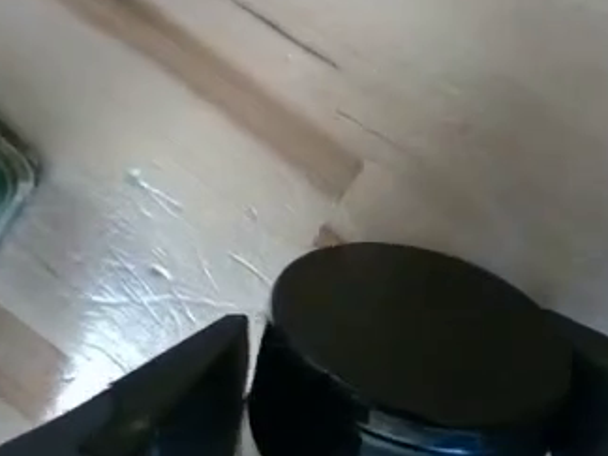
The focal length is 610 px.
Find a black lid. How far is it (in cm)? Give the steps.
Location: (413, 380)
Edges: (263, 347), (547, 442)
Size in the image = √((547 - 263)² + (442 - 347)²) = 299 px
Real size ≈ 4.0 cm
Distance from the camera = focal length · real size / size in the image = 610 · 4.0 / 299 = 8.2 cm
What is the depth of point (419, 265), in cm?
10.1
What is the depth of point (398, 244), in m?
0.110
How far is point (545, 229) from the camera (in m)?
0.101
